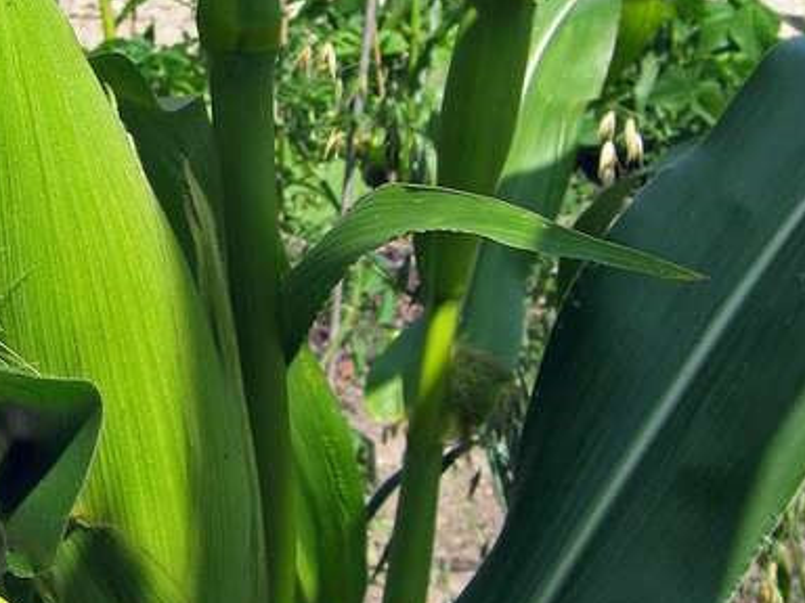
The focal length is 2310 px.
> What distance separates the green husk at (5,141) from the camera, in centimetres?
43.6 centimetres
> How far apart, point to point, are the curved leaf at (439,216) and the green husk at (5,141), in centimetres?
8.6 centimetres
